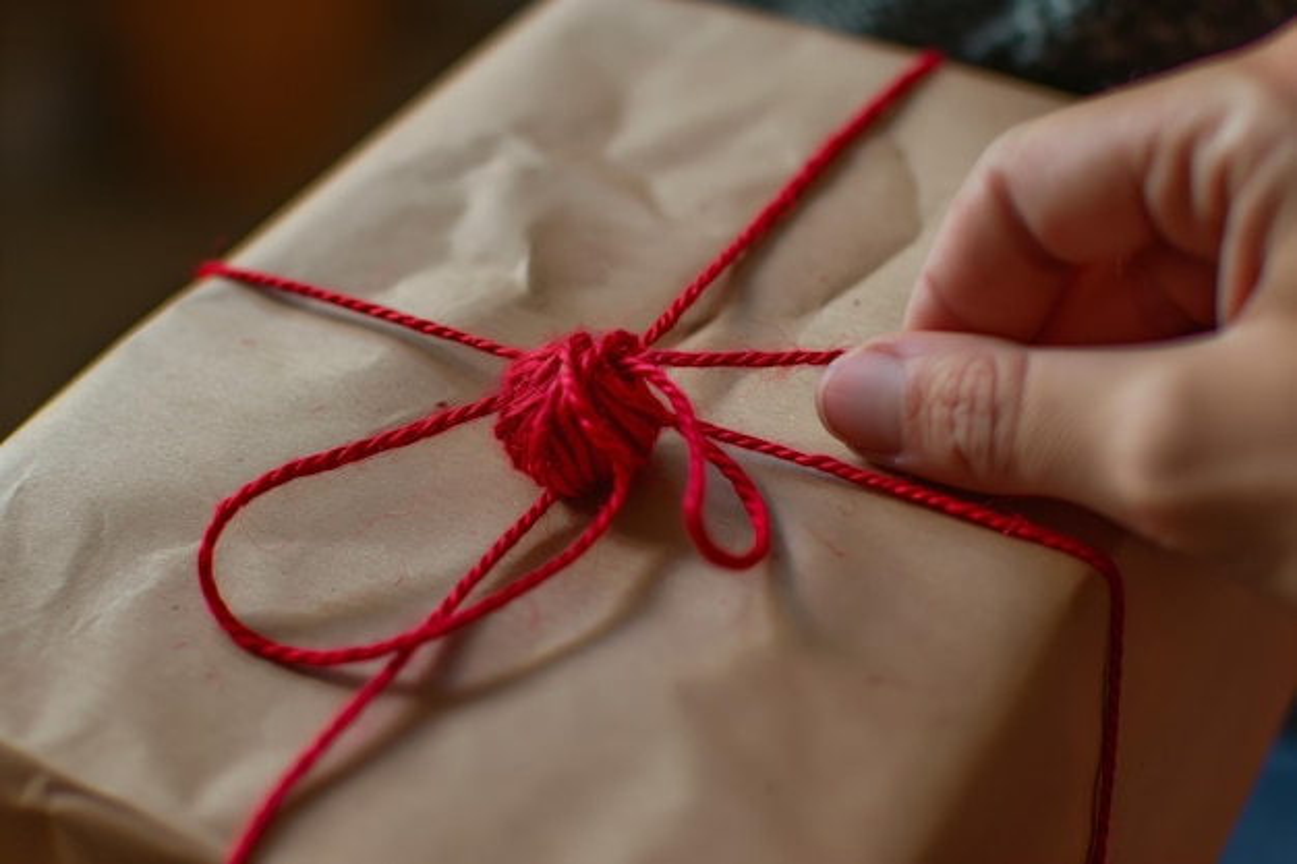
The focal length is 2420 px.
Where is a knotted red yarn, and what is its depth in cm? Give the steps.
Position in the image: (579, 413)
Edge pixels: (512, 461), (643, 359)
Apparent span = √((643 − 512)² + (461 − 359)²) = 166 px
Real span ≈ 2.9 cm
Depth = focal length × real span / apparent span = 2420 × 2.9 / 166 = 42.3 cm
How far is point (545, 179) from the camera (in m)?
0.502
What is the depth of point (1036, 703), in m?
0.404
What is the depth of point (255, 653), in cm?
40.7
